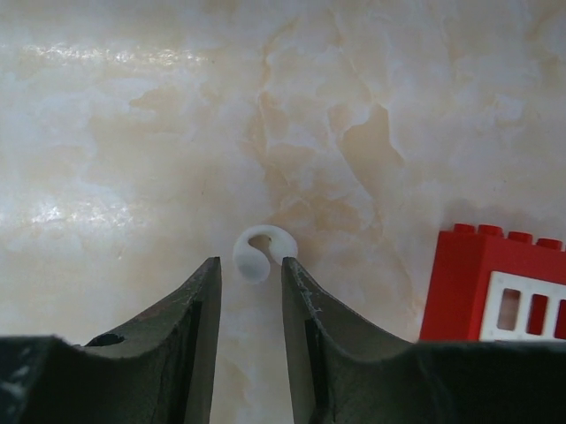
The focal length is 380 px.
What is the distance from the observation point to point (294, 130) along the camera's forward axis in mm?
175

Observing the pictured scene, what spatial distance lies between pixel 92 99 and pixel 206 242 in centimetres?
7.6

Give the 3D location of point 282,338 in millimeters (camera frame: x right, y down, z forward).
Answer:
(0, 58, 173)

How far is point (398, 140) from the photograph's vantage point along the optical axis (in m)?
0.187

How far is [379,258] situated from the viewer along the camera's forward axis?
18.4 cm

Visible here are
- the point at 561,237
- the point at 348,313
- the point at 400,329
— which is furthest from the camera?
the point at 561,237

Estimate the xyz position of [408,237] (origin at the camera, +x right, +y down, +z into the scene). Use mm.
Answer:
(60, 12, 188)

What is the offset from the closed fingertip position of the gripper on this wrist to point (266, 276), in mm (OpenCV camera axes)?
(5, 8, 23)

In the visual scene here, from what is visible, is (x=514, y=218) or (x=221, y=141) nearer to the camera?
(x=221, y=141)

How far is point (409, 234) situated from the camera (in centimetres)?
18.8

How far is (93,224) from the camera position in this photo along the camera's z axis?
154 mm

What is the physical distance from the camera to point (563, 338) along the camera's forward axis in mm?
169

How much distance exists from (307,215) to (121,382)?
13.6cm

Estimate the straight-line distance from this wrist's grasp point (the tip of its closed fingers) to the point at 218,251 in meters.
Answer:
0.025

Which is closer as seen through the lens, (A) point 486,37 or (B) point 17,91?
(B) point 17,91

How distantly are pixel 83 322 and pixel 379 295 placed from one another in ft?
0.435

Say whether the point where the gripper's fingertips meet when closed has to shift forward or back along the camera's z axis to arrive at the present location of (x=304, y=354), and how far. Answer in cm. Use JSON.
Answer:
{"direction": "back", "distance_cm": 6.2}

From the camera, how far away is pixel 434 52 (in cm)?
19.2

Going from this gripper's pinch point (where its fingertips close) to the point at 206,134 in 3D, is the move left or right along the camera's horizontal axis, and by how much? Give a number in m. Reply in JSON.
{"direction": "left", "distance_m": 0.021}

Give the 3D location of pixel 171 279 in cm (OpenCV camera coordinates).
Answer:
(-4.8, 2.9, 16.2)

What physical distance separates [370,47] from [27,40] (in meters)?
0.150

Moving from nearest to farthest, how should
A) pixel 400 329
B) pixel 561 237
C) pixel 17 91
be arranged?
pixel 17 91 < pixel 400 329 < pixel 561 237

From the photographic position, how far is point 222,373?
0.167 m

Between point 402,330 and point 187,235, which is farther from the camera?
point 402,330

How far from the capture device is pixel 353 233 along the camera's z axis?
181mm

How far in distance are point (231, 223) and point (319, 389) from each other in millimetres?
107

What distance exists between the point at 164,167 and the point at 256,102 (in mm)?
50
